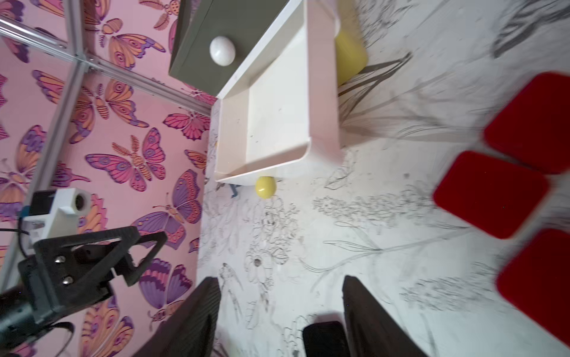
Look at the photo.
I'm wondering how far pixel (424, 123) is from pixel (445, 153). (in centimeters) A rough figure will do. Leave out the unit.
4
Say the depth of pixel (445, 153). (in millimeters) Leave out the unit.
206
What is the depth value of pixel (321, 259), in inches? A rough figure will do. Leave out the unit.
12
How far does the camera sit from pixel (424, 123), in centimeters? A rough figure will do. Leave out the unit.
22
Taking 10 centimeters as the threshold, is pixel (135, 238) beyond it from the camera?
Yes.
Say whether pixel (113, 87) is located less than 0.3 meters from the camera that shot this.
No.
